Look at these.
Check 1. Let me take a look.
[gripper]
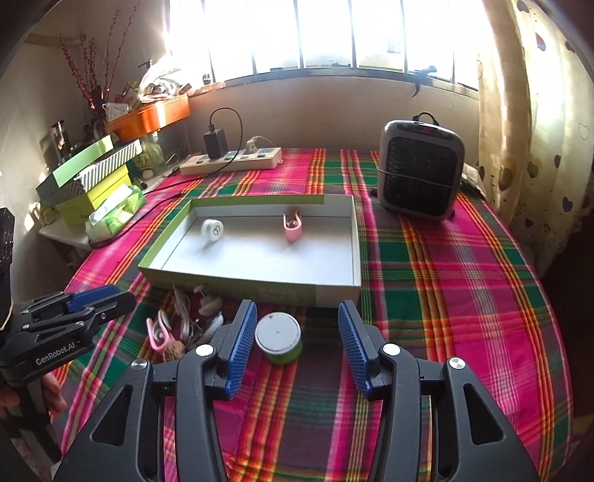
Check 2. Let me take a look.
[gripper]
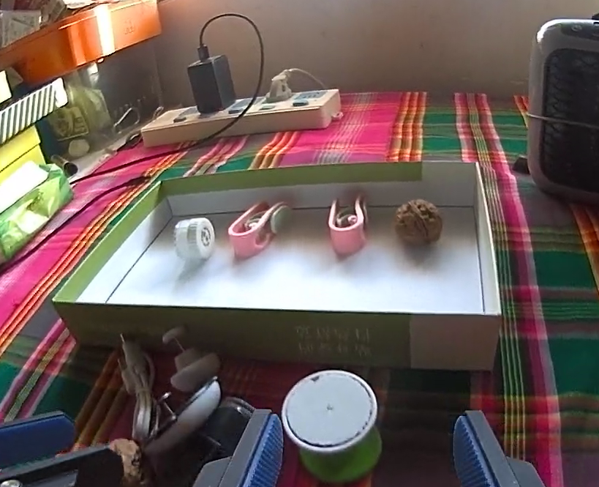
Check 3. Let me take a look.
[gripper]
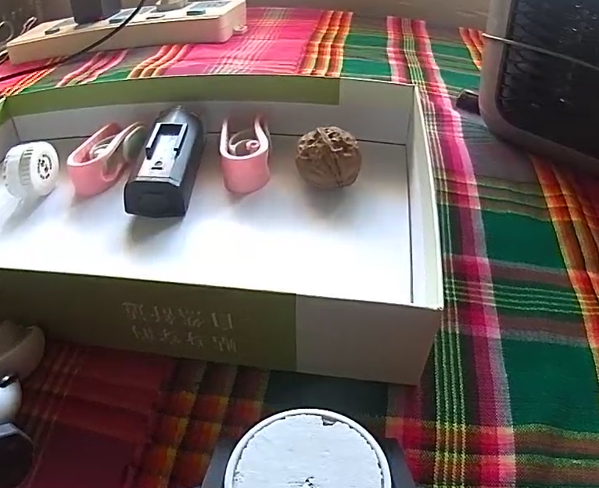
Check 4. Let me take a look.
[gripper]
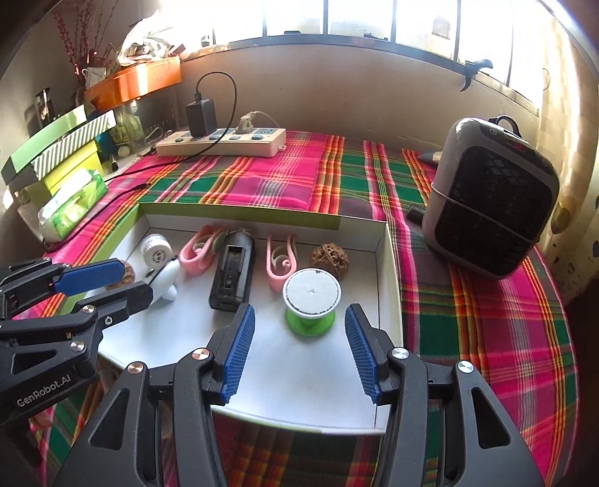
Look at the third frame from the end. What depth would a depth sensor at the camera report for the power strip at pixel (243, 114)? 0.506 m
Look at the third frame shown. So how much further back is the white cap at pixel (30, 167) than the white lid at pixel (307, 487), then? 0.117 m
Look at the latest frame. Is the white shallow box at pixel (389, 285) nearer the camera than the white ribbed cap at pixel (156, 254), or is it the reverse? the white shallow box
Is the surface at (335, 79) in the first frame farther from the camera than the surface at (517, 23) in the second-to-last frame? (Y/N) Y
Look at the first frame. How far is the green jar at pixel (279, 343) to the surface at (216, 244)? 0.179 m
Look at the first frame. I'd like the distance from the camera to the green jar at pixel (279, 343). 0.154 m
